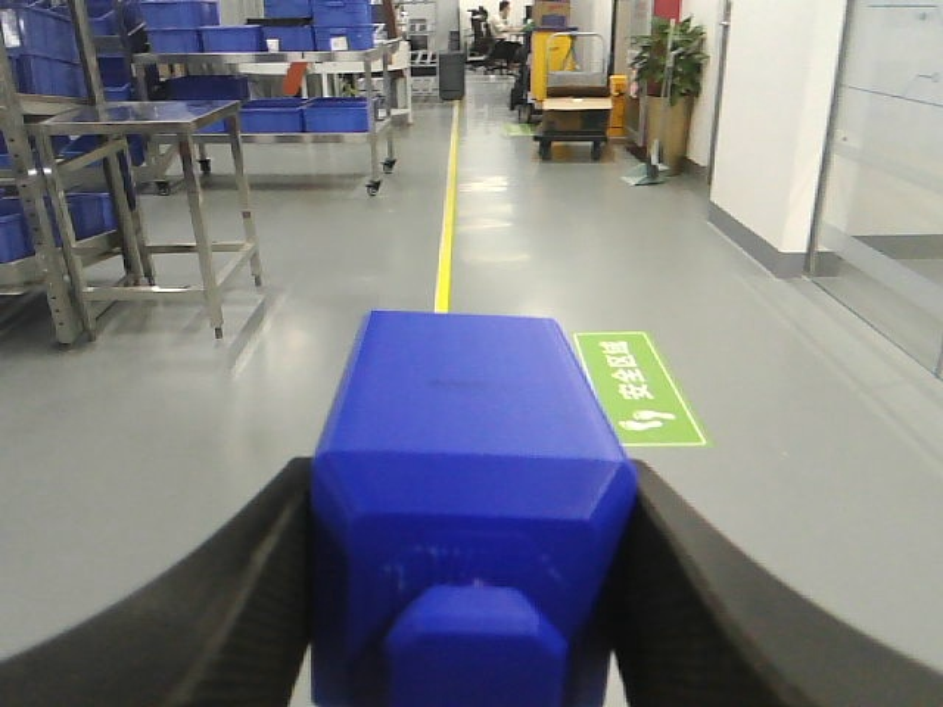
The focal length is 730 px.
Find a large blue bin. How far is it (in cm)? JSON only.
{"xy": [473, 467], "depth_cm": 10.4}
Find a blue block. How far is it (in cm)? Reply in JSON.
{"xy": [469, 647], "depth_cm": 8.9}
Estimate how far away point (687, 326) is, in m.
2.737
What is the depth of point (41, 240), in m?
2.447
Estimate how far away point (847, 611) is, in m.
1.447
